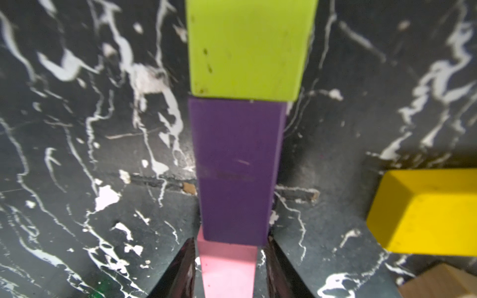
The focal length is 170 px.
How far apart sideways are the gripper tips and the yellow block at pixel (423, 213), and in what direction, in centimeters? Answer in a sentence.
The left/right gap between the gripper fingers and the yellow block at pixel (423, 213) measures 6.8 centimeters right.
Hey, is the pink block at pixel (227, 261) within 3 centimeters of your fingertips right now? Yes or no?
yes
